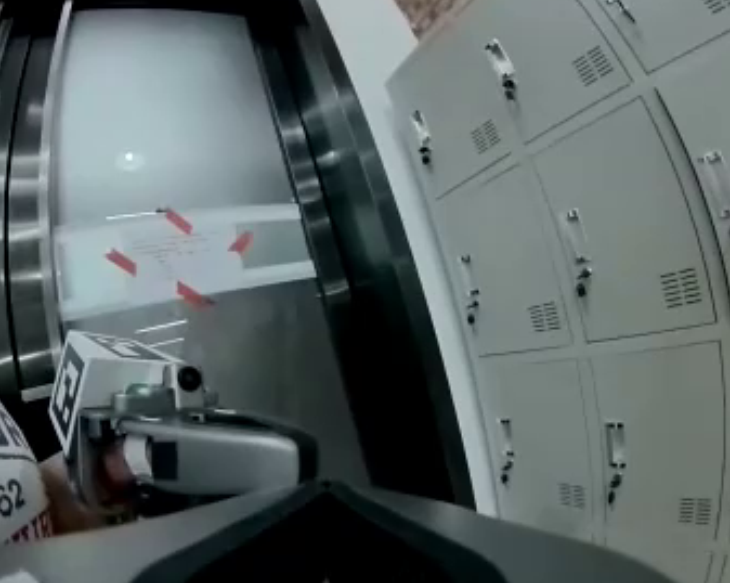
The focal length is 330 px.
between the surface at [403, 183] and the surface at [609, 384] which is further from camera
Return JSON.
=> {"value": "surface at [403, 183]"}
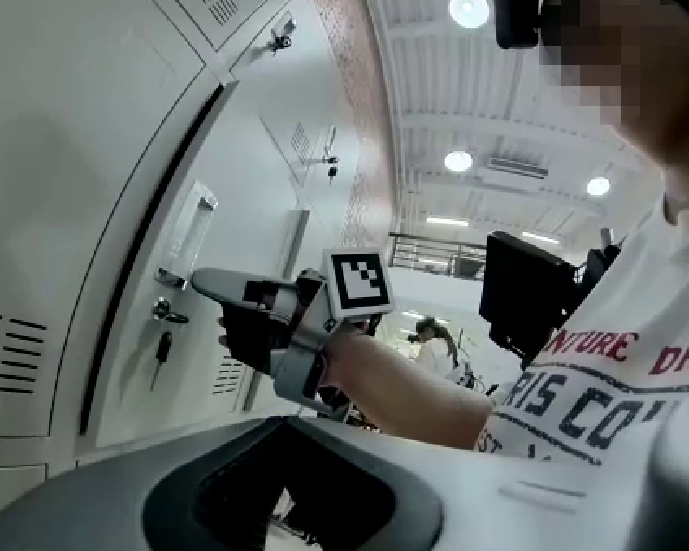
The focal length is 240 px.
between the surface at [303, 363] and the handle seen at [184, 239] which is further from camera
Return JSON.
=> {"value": "handle seen at [184, 239]"}
